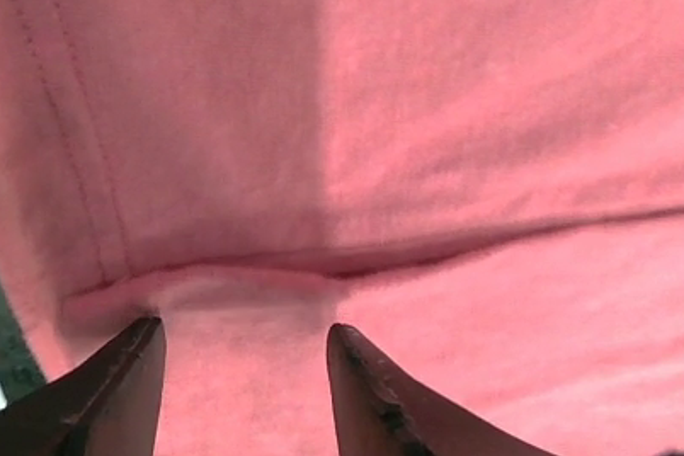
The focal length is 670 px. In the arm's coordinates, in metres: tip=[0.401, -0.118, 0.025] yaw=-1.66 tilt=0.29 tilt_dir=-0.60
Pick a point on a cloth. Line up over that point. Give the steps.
Cloth: pixel (448, 96)
Going straight down, the gripper lands at: (241, 321)
Gap right in the picture ≈ 0.040 m
Gap up in the picture ≈ 0.053 m
Picture right, in the arm's axes = (cos(yaw), sin(yaw)) = (cos(-1.66), sin(-1.66)) = (-0.089, -0.996)
Picture up, in the arm's axes = (-sin(yaw), cos(yaw)) = (0.996, -0.089)
Move = gap right × picture right + gap up × picture up = 0.040 × (-0.089, -0.996) + 0.053 × (0.996, -0.089) = (0.049, -0.045) m
New position = tip + move = (0.401, -0.118) + (0.049, -0.045) = (0.450, -0.163) m
Length of the move = √(0.049² + (-0.045)²) = 0.067 m
Lined up before moving (within 0.02 m)? 0.067 ≥ 0.02, so no
